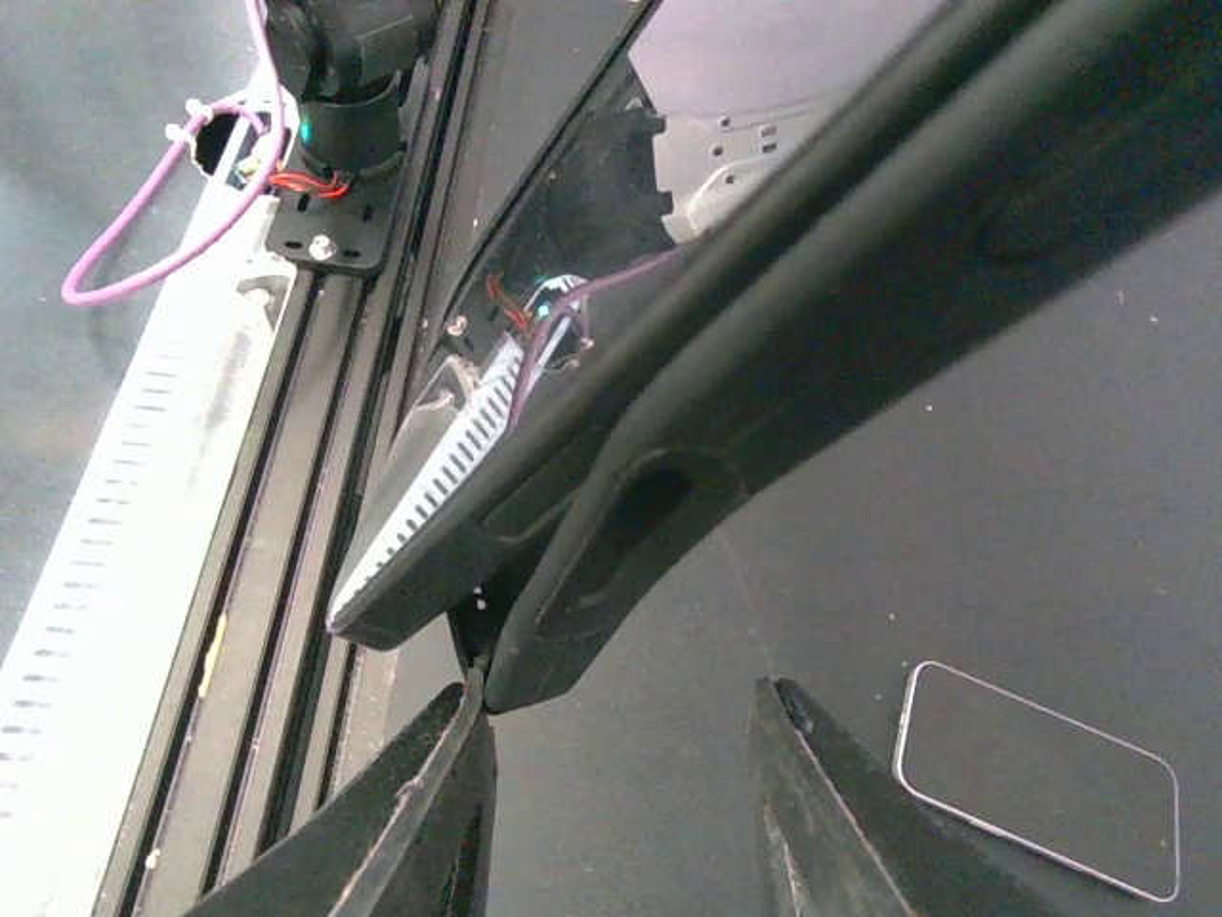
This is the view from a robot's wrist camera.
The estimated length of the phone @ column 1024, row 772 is 14.7 cm.
